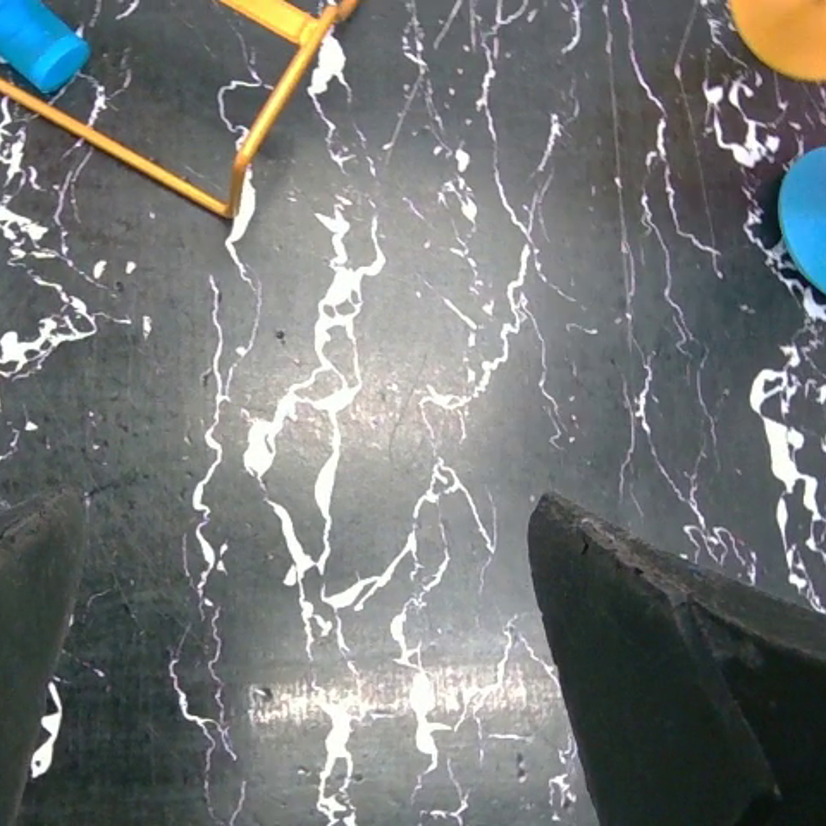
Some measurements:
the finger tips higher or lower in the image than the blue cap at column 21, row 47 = lower
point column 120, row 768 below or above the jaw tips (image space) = below
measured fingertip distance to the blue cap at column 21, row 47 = 0.230 meters
